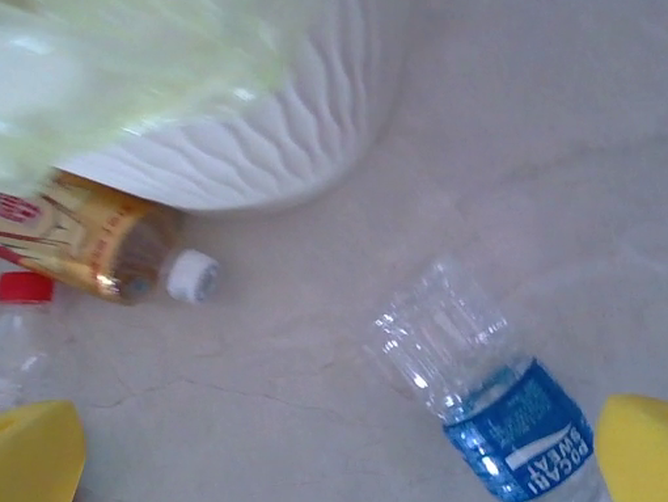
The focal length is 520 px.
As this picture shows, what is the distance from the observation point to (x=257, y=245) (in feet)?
1.11

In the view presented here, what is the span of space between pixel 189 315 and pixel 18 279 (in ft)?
0.34

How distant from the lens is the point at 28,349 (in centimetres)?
35.1

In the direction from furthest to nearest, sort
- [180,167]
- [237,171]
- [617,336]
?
1. [617,336]
2. [237,171]
3. [180,167]

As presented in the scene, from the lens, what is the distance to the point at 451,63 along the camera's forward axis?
0.34 meters

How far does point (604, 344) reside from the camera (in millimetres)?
303

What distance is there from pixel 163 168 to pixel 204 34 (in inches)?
4.32

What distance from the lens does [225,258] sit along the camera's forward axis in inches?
13.43

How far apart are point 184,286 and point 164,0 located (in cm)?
22.3

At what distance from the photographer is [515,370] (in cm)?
26.1

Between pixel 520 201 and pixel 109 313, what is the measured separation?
27.9 cm

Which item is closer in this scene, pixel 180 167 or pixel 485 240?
pixel 180 167

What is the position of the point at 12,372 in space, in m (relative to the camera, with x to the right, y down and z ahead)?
(-0.219, 0.083, 0.349)

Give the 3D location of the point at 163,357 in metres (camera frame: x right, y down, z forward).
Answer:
(-0.112, 0.069, 0.338)

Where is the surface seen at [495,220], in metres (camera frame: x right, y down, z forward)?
(0.101, -0.019, 0.321)

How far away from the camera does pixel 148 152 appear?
0.589 feet

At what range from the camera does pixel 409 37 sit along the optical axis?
0.34 m

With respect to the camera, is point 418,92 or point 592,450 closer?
point 592,450

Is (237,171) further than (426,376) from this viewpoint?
No

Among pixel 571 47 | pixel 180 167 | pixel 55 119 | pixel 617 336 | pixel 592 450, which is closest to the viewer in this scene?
pixel 55 119

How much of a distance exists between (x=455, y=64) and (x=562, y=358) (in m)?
0.20

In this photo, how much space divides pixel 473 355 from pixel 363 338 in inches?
2.63

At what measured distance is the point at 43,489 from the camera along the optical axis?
0.273ft
